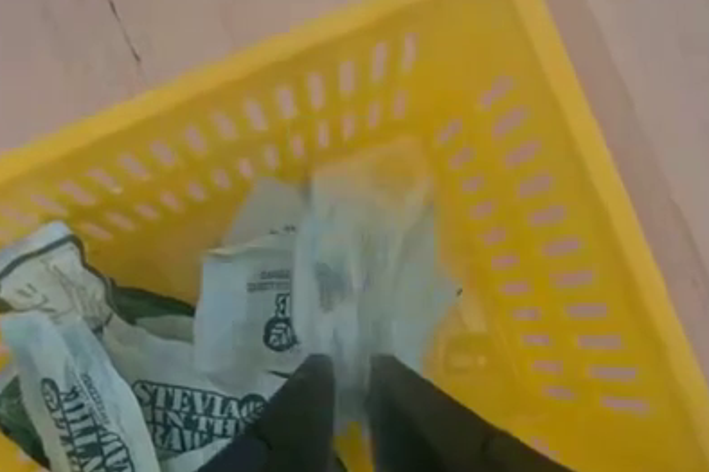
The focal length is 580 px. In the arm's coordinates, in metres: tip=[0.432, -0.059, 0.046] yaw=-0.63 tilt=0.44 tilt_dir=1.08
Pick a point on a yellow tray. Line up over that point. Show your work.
Yellow tray: at (436, 65)
Spot straight below the gripper: (339, 379)
Gap right in the picture ~ 0.021 m
Gap up in the picture ~ 0.071 m
Picture right, in the arm's axes = (cos(yaw), sin(yaw)) = (cos(-0.63), sin(-0.63)) = (0.808, -0.589)
Picture up, in the arm's axes = (-sin(yaw), cos(yaw)) = (0.589, 0.808)
Move = gap right * picture right + gap up * picture up = 0.021 * (0.808, -0.589) + 0.071 * (0.589, 0.808) = (0.059, 0.045) m
Target = tip + move = (0.432, -0.059) + (0.059, 0.045) = (0.491, -0.014) m
Distance to move = sqrt(0.059**2 + 0.045**2) = 0.074 m
Lined up before moving (within 0.02 m)? 0.074 >= 0.02, so no
